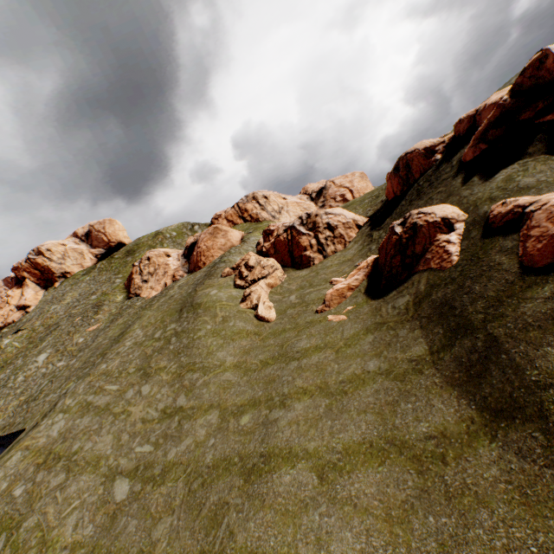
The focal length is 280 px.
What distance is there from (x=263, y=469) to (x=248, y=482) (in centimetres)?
67

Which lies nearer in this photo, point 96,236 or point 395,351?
point 395,351

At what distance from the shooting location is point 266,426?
11984 mm

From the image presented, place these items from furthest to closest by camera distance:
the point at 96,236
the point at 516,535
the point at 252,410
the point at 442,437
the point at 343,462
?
the point at 96,236, the point at 252,410, the point at 343,462, the point at 442,437, the point at 516,535

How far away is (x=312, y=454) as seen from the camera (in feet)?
31.6

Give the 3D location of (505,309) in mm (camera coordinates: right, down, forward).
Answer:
(7394, 1048, 8945)

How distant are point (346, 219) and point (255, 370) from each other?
66.4ft

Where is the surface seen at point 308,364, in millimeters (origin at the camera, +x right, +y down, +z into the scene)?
(1649, 4584, 14453)

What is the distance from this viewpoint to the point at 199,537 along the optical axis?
363 inches

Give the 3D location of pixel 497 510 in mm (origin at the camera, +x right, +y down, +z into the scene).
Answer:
(4694, 4971, 5902)

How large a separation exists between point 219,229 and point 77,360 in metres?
23.2

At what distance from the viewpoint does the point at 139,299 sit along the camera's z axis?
4138 centimetres

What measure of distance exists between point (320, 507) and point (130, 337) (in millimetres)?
25821

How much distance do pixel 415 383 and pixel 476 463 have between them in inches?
122

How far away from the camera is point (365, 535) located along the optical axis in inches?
272

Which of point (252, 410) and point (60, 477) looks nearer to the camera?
point (252, 410)

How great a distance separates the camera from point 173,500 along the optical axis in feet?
36.9

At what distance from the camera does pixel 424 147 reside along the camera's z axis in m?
24.7

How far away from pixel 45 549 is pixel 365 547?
46.4 feet

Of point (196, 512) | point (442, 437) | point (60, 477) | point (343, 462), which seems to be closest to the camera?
point (442, 437)

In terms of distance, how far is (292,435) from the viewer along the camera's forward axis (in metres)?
10.8

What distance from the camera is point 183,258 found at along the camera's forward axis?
44750 millimetres

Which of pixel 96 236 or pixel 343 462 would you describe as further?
pixel 96 236
